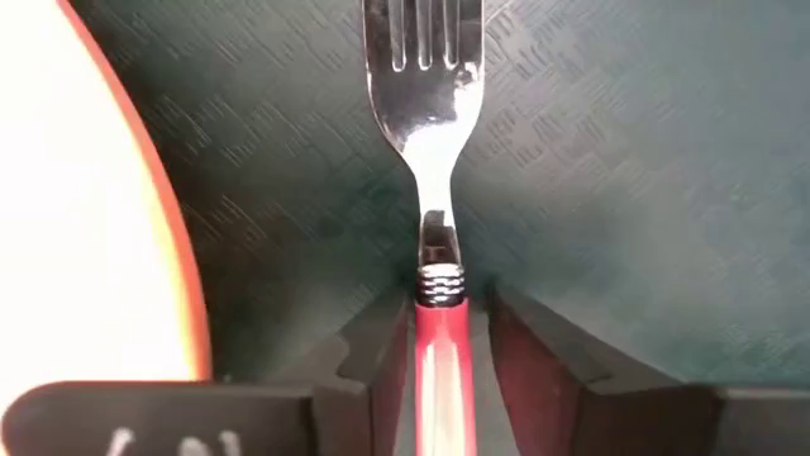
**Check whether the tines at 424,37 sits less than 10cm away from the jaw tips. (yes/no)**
yes

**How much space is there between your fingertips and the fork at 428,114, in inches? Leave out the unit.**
2

